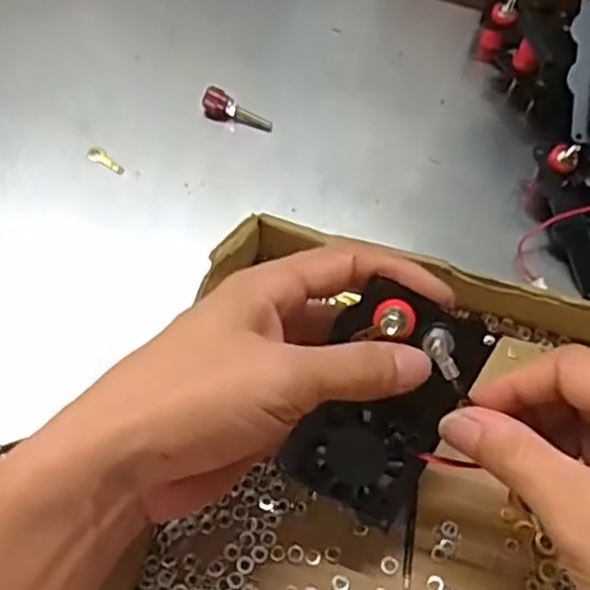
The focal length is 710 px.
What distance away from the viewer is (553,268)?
1.287 ft

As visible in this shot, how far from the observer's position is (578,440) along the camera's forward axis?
0.886 ft

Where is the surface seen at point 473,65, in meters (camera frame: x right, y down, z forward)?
(0.118, -0.152, 0.482)

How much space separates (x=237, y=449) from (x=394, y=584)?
113mm

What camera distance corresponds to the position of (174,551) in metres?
0.296

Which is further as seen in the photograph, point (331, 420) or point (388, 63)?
point (388, 63)

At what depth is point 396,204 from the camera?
16.40 inches

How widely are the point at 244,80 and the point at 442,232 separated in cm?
15.9

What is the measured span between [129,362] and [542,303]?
0.692ft

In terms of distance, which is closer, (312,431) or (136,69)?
(312,431)

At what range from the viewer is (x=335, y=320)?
283 mm

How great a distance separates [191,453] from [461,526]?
0.477ft

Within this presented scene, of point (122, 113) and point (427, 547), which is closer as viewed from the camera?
point (427, 547)

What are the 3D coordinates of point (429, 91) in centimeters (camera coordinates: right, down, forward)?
(8.5, -12.9, 46.1)

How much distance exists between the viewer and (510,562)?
306mm

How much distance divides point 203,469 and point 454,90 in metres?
0.327

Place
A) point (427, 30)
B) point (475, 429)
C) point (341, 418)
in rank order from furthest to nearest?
point (427, 30), point (341, 418), point (475, 429)

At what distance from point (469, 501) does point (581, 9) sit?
11.28 inches

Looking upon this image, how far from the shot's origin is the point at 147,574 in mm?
290

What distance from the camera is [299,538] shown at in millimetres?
305

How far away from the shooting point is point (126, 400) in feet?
0.738

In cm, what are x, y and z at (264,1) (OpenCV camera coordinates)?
(-2.1, -20.0, 50.0)

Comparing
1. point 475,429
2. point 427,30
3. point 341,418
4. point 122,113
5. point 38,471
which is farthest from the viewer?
point 427,30
